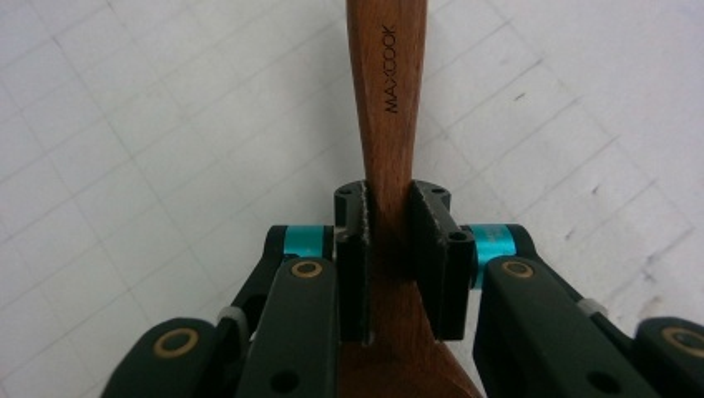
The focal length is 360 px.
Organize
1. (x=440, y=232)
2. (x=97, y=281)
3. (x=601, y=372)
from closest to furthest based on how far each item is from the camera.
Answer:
(x=601, y=372) < (x=440, y=232) < (x=97, y=281)

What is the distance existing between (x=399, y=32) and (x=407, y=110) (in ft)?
0.063

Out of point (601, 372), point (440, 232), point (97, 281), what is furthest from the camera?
point (97, 281)

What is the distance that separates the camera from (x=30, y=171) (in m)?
0.126

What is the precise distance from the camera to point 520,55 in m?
0.134

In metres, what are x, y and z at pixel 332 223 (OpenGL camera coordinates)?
(-0.006, -0.008, -0.123)

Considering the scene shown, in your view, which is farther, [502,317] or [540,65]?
[540,65]

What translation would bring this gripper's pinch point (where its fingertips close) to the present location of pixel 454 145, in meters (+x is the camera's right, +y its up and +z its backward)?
(0.027, 0.025, -0.015)

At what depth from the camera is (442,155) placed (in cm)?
12.7

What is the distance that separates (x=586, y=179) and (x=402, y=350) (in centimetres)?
9.0

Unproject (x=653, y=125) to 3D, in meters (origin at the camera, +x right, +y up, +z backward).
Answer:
(0.109, 0.026, -0.129)

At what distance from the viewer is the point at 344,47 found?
13.4cm

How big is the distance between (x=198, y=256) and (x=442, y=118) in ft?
0.319

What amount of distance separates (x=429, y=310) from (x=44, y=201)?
0.439 ft

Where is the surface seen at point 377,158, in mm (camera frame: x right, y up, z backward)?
(7, 10, -92)

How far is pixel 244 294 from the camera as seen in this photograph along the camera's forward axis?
0.069 meters

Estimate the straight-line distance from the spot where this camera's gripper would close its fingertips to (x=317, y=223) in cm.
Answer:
2.3

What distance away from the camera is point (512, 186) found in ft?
0.410

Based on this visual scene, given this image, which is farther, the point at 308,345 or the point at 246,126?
the point at 246,126

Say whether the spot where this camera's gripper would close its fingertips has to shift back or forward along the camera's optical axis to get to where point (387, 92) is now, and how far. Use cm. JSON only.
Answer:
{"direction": "back", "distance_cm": 2.4}

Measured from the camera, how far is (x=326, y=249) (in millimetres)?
78

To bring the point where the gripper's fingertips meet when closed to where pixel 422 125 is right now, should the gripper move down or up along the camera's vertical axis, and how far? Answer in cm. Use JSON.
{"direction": "up", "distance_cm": 3.3}

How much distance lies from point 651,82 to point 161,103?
0.180m

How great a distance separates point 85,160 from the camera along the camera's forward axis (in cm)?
12.7

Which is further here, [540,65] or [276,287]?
[540,65]

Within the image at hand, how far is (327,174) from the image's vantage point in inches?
4.95
